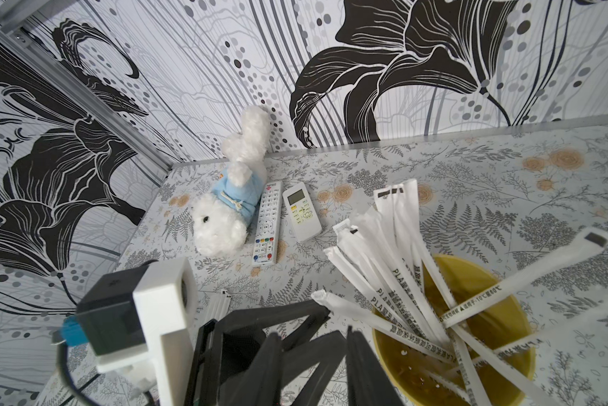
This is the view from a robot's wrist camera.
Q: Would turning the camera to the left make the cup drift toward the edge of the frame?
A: yes
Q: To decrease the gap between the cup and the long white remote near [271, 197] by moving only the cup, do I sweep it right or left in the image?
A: left
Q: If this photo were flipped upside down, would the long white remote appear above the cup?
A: no
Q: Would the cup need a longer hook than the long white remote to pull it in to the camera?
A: no
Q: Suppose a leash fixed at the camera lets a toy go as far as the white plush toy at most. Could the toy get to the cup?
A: yes
